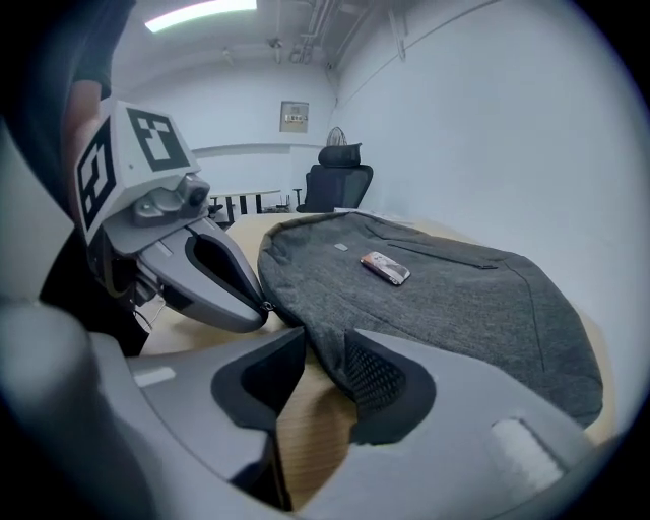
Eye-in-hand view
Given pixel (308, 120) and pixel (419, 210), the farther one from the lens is pixel (308, 120).
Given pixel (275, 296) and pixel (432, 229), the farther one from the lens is pixel (432, 229).
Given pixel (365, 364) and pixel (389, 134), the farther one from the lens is pixel (389, 134).
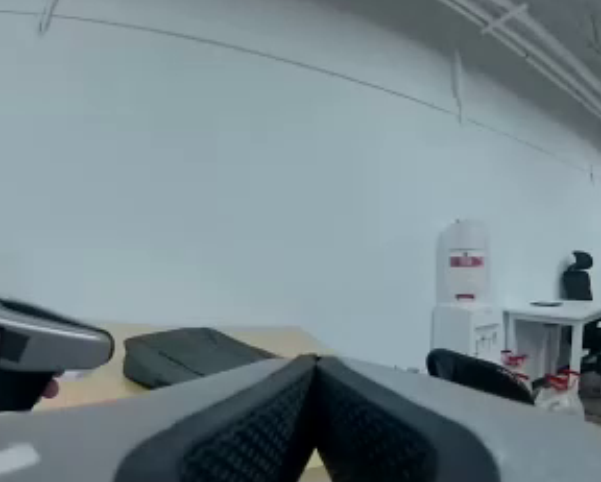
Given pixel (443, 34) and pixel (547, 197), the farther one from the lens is pixel (547, 197).
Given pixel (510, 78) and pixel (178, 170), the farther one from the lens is pixel (510, 78).
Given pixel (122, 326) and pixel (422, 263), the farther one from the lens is pixel (422, 263).
